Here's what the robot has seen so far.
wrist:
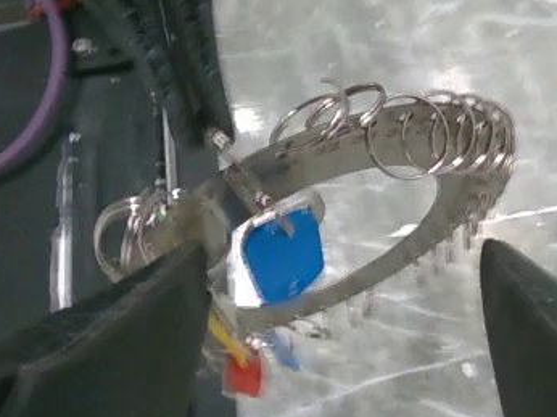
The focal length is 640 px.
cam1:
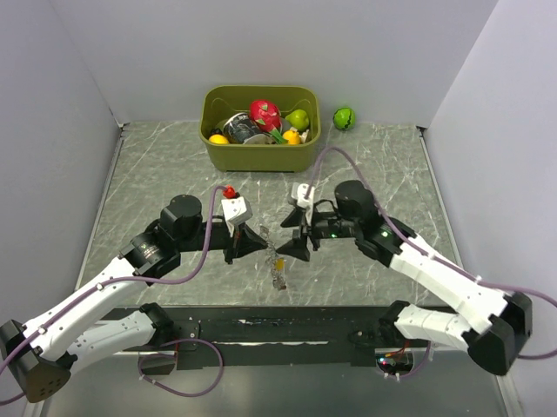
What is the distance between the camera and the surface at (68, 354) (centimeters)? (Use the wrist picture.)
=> 8.8
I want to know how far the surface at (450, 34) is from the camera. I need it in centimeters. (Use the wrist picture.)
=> 41.5
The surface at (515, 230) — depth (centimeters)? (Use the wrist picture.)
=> 36.9
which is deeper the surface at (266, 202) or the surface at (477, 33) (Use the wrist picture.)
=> surface at (477, 33)
